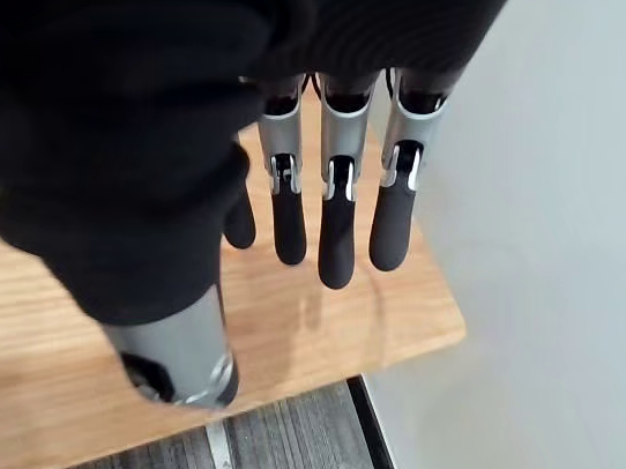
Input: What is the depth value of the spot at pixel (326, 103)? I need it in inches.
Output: I'd estimate 5 inches.
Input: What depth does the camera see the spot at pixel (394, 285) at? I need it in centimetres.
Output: Roughly 35 centimetres from the viewpoint.
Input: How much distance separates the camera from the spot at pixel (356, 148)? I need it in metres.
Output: Maybe 0.14 metres.
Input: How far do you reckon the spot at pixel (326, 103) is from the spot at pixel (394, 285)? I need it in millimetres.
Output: It comes to 261 millimetres.
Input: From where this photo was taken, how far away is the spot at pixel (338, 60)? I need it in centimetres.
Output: Looks like 7 centimetres.
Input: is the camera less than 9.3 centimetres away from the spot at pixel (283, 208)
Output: no
